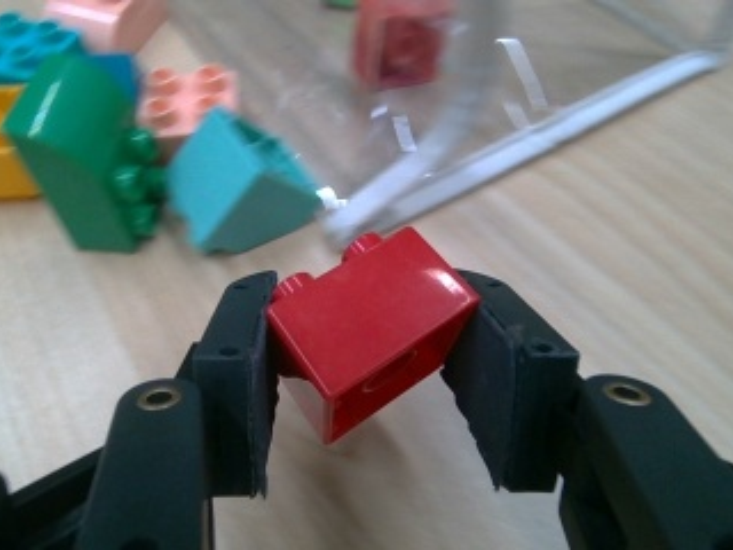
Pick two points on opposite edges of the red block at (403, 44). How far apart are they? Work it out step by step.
True span ≈ 3.4 cm
Endpoints: (356, 44), (443, 44)
Apparent span = 443 - 356 = 87 px
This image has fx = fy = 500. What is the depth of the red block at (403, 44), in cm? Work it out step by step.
Depth = focal length × true span / apparent span = 500 × 3.4 / 87 = 19.5 cm
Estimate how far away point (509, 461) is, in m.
0.073
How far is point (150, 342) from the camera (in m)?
0.139
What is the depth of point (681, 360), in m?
0.140
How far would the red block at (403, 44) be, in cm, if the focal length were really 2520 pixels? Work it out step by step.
Depth = focal length × true span / apparent span = 2520 × 3.4 / 87 = 98.5 cm
